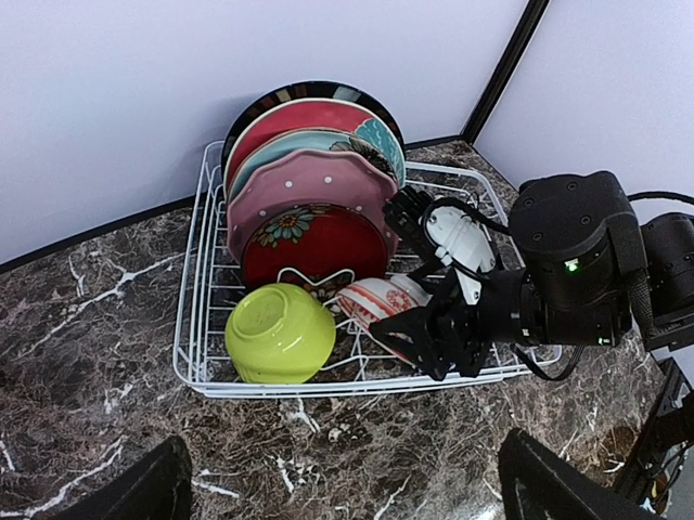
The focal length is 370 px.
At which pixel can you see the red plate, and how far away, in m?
[316, 244], 0.388 m

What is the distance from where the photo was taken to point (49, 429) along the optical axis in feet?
0.955

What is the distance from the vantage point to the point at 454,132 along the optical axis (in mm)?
844

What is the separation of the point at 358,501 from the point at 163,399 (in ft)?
0.768

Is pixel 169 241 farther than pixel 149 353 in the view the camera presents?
Yes

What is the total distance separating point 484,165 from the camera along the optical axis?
30.32 inches

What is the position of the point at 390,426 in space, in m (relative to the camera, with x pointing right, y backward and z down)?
(0.061, -0.393, 0.188)

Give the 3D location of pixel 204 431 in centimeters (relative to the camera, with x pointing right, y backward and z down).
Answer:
(-13.9, -34.4, 17.8)

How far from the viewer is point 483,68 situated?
69.6 cm

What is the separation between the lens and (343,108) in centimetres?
37.2

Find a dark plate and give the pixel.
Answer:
(316,89)

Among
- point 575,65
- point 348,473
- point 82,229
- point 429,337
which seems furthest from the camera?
point 575,65

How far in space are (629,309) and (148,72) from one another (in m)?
0.508

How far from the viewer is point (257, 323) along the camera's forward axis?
1.048ft

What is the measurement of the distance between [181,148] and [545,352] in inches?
24.20

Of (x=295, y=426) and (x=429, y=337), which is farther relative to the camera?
(x=295, y=426)

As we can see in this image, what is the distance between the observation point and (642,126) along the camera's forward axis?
510mm

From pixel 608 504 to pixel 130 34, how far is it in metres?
0.475

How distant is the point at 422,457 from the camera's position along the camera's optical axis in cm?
37.7
